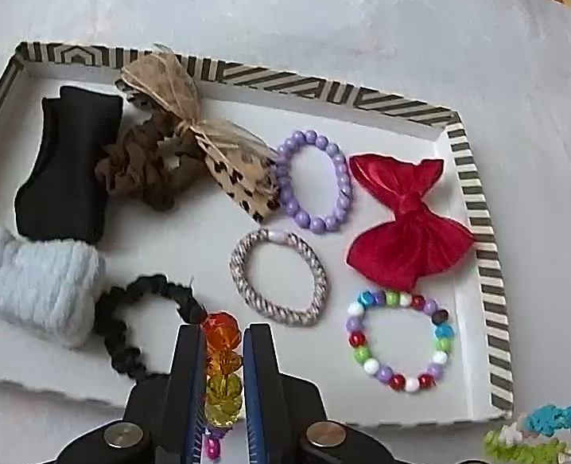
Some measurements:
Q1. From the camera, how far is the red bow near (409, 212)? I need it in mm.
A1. The red bow near (409, 212) sits about 314 millimeters away.

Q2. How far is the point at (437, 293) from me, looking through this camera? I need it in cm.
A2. The depth is 31.3 centimeters.

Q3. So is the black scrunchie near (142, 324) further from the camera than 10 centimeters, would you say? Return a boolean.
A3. True

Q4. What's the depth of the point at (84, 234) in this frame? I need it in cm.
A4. Approximately 24.8 centimeters.

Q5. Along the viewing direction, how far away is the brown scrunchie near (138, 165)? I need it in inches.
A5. The depth is 10.5 inches.

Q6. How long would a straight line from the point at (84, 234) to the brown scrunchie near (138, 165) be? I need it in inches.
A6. Close to 2.0 inches.

